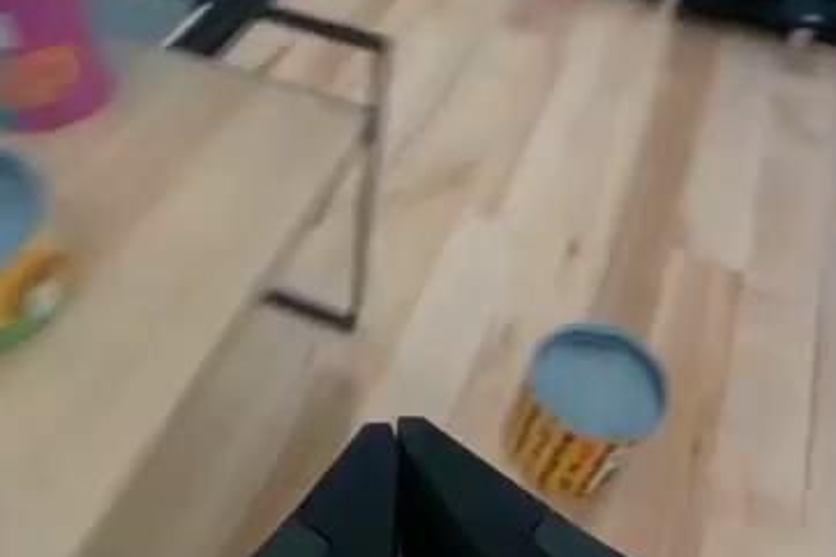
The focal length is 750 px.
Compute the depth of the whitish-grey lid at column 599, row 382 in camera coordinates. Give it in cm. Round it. 35 cm.
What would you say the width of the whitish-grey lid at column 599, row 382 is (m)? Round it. 0.06 m.
